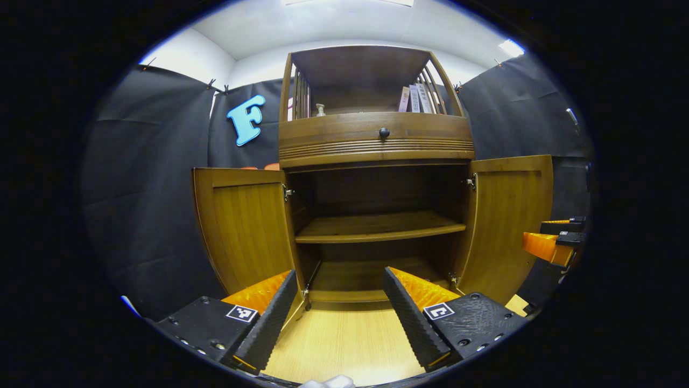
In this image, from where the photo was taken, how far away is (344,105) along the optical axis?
0.708 m

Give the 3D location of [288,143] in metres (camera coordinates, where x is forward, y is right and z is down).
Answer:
(0.402, -0.135, -0.154)

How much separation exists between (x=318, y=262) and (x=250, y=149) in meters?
0.742

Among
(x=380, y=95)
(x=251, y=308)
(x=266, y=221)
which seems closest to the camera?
(x=251, y=308)

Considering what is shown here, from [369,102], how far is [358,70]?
7.49 inches

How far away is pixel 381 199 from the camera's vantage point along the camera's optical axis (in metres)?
0.744

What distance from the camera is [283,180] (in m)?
0.420

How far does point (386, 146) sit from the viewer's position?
0.385 meters

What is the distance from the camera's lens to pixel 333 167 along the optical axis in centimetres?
40.8

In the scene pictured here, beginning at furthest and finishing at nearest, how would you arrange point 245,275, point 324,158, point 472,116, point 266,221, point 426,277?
point 472,116 → point 426,277 → point 324,158 → point 266,221 → point 245,275

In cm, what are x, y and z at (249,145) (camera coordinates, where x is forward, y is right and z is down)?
(80.2, -50.3, -31.6)

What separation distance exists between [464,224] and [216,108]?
4.636 ft

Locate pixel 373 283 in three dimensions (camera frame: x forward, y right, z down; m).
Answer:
(0.583, 0.121, 0.381)

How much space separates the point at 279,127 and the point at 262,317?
1.498 feet

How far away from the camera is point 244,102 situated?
0.763 meters

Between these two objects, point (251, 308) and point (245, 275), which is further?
point (245, 275)

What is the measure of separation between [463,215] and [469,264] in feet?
0.553

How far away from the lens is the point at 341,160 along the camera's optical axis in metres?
0.396

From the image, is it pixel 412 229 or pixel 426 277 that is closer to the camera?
pixel 412 229

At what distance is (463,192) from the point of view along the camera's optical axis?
414 millimetres

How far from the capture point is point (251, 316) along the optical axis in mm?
62

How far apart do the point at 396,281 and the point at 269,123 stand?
38.14 inches

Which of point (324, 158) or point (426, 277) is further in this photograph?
point (426, 277)
